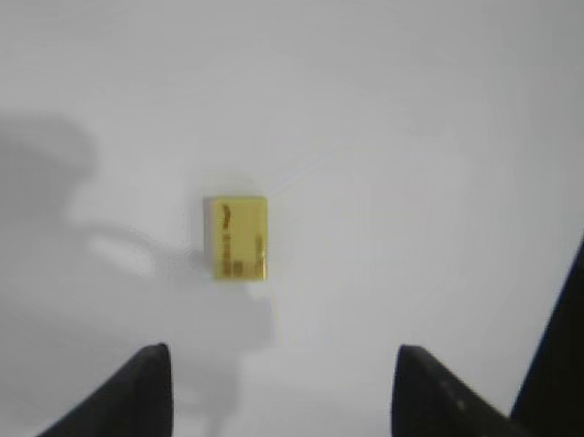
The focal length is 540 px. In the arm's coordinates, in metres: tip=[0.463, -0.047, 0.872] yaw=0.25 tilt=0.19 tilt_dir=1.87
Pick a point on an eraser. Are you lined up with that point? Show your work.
Eraser: at (238, 237)
Going straight down, the gripper lands at: (281, 283)
Offset right in the picture ≈ -0.016 m
Offset up in the picture ≈ 0.022 m
Picture right, in the arm's axes = (cos(yaw), sin(yaw)) = (cos(0.25), sin(0.25)) = (0.969, 0.247)
Picture up, in the arm's axes = (-sin(yaw), cos(yaw)) = (-0.247, 0.969)
Move = offset right × picture right + offset up × picture up = -0.016 × (0.969, 0.247) + 0.022 × (-0.247, 0.969) = (-0.021, 0.017) m
Target = tip + move = (0.463, -0.047) + (-0.021, 0.017) = (0.442, -0.030) m
Distance to move = √((-0.021)² + 0.017²) = 0.027 m
Lined up (within 0.02 m)? 0.027 ≥ 0.02, so no
